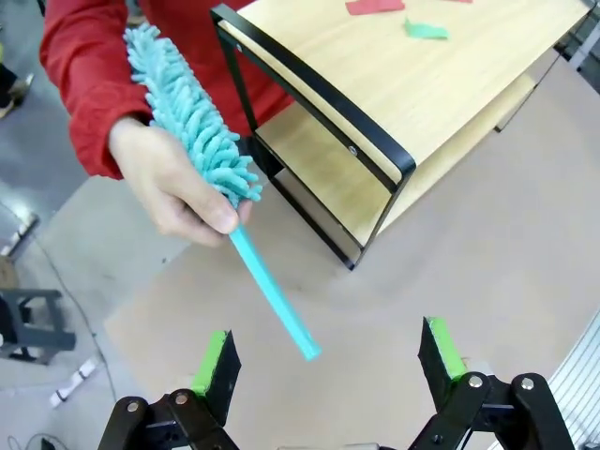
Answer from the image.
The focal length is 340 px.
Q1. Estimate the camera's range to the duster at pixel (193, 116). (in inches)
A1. Around 10.0in.

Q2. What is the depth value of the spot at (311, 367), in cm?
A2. I'd estimate 48.9cm.

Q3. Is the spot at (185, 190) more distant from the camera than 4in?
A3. Yes

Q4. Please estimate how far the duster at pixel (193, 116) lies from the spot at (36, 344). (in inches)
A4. Estimated: 61.3in.

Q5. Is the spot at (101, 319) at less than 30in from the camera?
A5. No

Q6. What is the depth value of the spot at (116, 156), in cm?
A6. Roughly 24.2cm.

